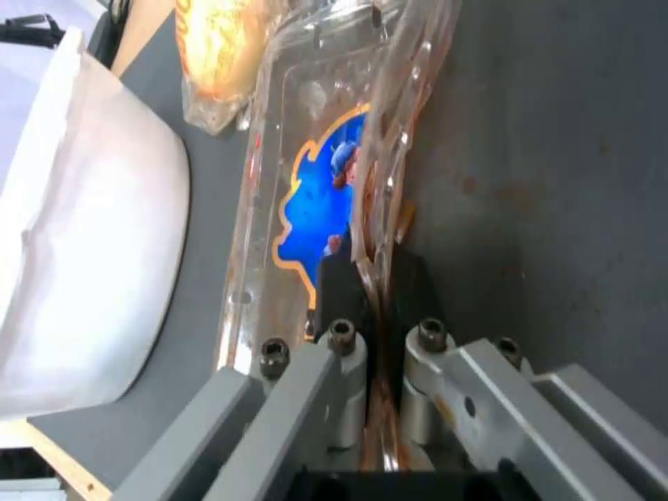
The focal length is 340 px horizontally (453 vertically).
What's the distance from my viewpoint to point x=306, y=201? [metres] The depth is 0.150 metres.
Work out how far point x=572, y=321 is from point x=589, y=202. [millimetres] That's roughly 28 millimetres.
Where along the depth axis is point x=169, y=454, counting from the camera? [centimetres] Point x=169, y=454 sits about 6.2 centimetres away.
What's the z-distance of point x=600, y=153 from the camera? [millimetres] Roughly 101 millimetres.
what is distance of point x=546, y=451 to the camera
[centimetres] It's roughly 5.8 centimetres from the lens.
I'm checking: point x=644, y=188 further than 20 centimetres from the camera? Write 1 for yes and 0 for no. 0
